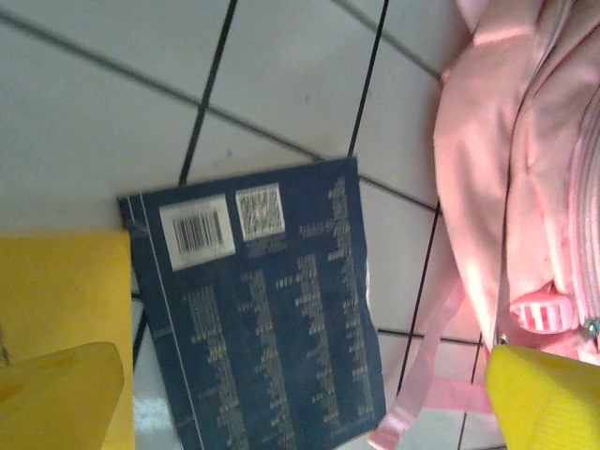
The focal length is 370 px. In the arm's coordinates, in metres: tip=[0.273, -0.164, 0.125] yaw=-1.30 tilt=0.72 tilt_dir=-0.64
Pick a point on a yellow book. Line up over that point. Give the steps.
Yellow book: at (66, 286)
Going straight down, the gripper lands at: (179, 290)
Gap right in the picture ≈ -0.046 m
Gap up in the picture ≈ 0.009 m
Picture right, in the arm's axes = (cos(yaw), sin(yaw)) = (cos(-1.30), sin(-1.30)) = (0.267, -0.964)
Picture up, in the arm's axes = (-sin(yaw), cos(yaw)) = (0.964, 0.267)
Move = gap right × picture right + gap up × picture up = -0.046 × (0.267, -0.964) + 0.009 × (0.964, 0.267) = (-0.004, 0.047) m
New position = tip + move = (0.273, -0.164) + (-0.004, 0.047) = (0.269, -0.117) m
Length of the move = √((-0.004)² + 0.047²) = 0.047 m
Lined up already (within 0.02 m)? 0.047 ≥ 0.02, so no
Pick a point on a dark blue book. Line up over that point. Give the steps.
Dark blue book: at (250, 262)
Going straight down, the gripper lands at: (179, 290)
Gap right in the picture ≈ 0.038 m
Gap up in the picture ≈ 0.011 m
Picture right, in the arm's axes = (cos(yaw), sin(yaw)) = (cos(-1.30), sin(-1.30)) = (0.267, -0.964)
Picture up, in the arm's axes = (-sin(yaw), cos(yaw)) = (0.964, 0.267)
Move = gap right × picture right + gap up × picture up = 0.038 × (0.267, -0.964) + 0.011 × (0.964, 0.267) = (0.021, -0.034) m
New position = tip + move = (0.273, -0.164) + (0.021, -0.034) = (0.294, -0.198) m
Length of the move = √(0.021² + (-0.034)²) = 0.040 m
Lined up already (within 0.02 m)? 0.040 ≥ 0.02, so no
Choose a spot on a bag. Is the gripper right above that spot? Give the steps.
Bag: at (517, 124)
Going straight down, the gripper lands at: (179, 290)
Gap right in the picture ≈ 0.213 m
Gap up in the picture ≈ 0.097 m
Picture right, in the arm's axes = (cos(yaw), sin(yaw)) = (cos(-1.30), sin(-1.30)) = (0.267, -0.964)
Picture up, in the arm's axes = (-sin(yaw), cos(yaw)) = (0.964, 0.267)
Move = gap right × picture right + gap up × picture up = 0.213 × (0.267, -0.964) + 0.097 × (0.964, 0.267) = (0.150, -0.179) m
New position = tip + move = (0.273, -0.164) + (0.150, -0.179) = (0.423, -0.343) m
Length of the move = √(0.150² + (-0.179)²) = 0.234 m
Lined up (within 0.02 m)? 0.234 ≥ 0.02, so no
